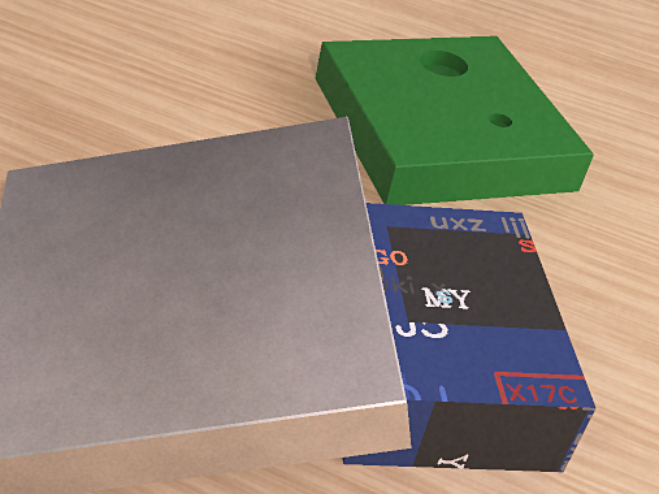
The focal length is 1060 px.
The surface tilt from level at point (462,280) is 0°.
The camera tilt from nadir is 50°.
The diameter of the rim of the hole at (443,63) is 1.9 cm.
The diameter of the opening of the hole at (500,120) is 0.9 cm.
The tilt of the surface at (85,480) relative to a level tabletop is 90°.
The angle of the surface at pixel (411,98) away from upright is 90°.
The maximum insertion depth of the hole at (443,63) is 0.6 cm.
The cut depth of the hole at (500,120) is 0.3 cm.
